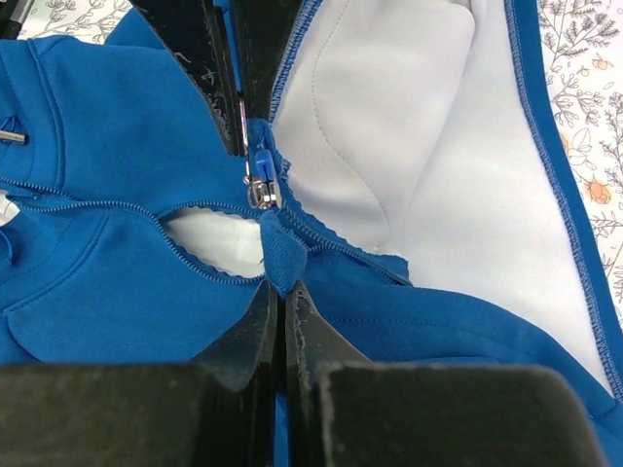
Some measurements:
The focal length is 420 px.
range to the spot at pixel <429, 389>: 0.033 meters
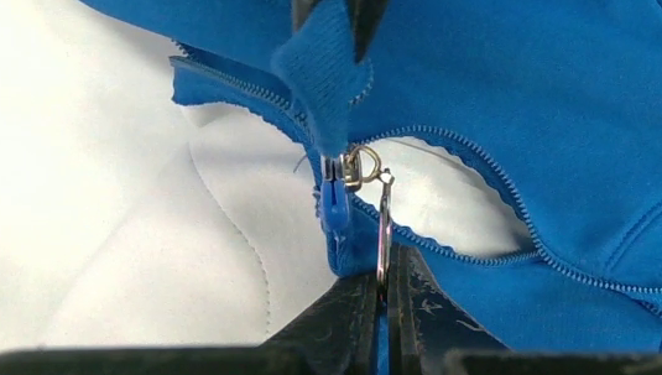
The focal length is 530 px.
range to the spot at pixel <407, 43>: 0.256 meters
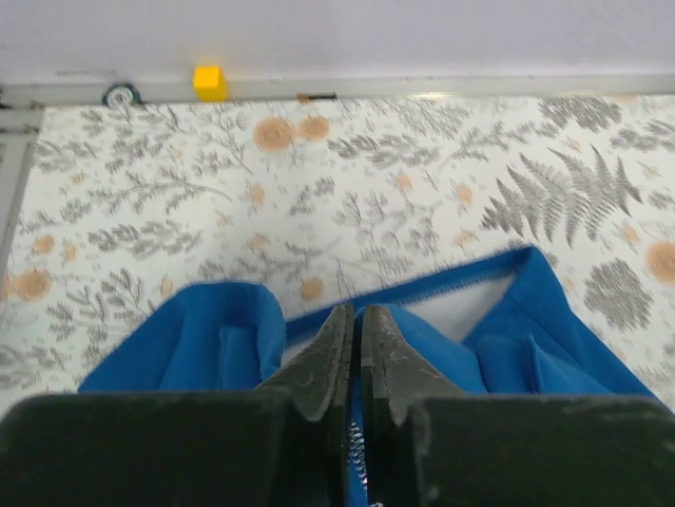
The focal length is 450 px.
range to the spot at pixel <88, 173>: 0.455 meters
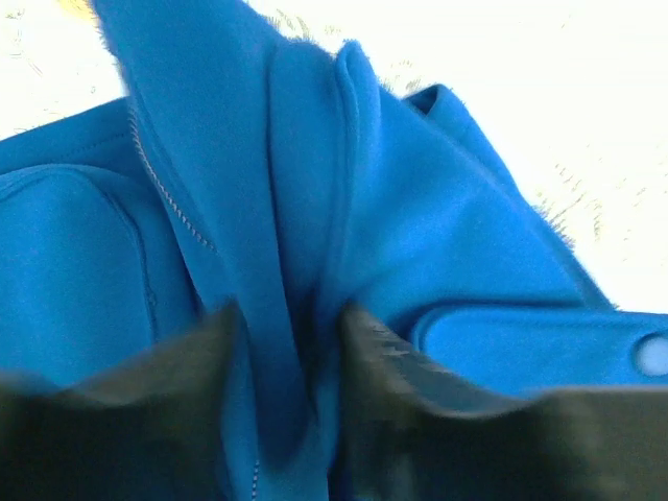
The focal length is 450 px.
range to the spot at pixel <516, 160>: 0.217 meters
